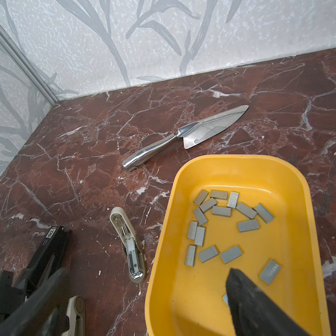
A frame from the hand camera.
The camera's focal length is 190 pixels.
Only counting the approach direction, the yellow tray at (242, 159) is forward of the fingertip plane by 19.2 centimetres.
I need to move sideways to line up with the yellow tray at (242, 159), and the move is 14.4 centimetres to the right.
